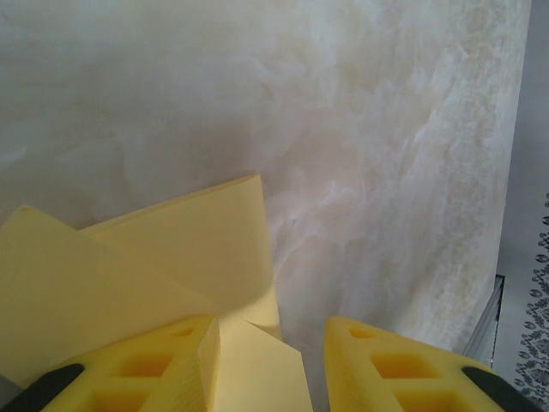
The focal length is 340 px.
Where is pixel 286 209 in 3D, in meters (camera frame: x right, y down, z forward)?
(0.006, 0.000, 0.115)

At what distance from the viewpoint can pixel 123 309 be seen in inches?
2.92

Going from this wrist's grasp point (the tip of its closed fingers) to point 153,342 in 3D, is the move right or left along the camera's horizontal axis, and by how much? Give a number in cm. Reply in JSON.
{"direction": "left", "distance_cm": 2.6}

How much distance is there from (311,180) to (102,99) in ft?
0.245

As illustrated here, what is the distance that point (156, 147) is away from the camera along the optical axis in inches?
3.05

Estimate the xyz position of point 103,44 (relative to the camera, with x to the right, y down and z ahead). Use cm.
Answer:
(-3.3, -3.2, 6.6)

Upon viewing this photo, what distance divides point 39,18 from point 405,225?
0.611ft

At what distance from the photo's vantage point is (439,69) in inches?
7.71

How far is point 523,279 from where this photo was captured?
0.499 meters

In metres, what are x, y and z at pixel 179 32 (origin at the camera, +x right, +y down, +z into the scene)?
(-0.021, -0.041, 0.077)

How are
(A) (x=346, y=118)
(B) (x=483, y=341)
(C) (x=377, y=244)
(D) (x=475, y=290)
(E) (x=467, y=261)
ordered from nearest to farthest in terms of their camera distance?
(A) (x=346, y=118) < (C) (x=377, y=244) < (E) (x=467, y=261) < (D) (x=475, y=290) < (B) (x=483, y=341)

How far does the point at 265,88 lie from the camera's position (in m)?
0.099

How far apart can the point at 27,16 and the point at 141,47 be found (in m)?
0.020

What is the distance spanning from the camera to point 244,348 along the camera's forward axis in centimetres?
10.7

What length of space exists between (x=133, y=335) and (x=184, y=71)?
6.2 centimetres

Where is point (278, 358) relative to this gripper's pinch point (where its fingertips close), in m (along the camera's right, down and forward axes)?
(0.003, 0.019, 0.027)

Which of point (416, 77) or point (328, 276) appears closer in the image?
point (328, 276)

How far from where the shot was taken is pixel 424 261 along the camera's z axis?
9.07 inches

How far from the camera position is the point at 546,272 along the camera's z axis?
47.6 centimetres

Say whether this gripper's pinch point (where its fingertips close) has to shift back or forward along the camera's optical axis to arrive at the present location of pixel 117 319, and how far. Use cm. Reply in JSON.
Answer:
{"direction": "back", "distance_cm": 2.0}

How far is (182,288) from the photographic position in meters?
0.085

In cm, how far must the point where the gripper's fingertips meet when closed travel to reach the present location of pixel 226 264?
2.2

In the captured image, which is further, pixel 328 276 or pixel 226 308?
pixel 328 276

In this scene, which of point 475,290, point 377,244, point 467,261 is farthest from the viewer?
point 475,290

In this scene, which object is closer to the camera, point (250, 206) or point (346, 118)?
point (250, 206)

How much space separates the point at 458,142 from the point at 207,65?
224 mm

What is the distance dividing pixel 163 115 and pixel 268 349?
8.3 centimetres
